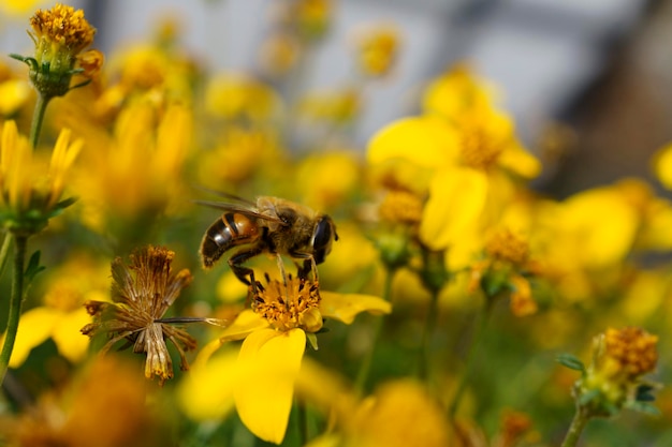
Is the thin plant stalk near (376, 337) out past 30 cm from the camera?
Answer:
Nope.
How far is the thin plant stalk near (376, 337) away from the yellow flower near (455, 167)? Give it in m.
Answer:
My estimate is 0.03 m.
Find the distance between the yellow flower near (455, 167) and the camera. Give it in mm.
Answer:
Roughly 167 mm.
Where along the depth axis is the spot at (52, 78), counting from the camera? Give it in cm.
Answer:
It's 13 cm away.
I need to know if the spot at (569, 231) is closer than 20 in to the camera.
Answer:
Yep.
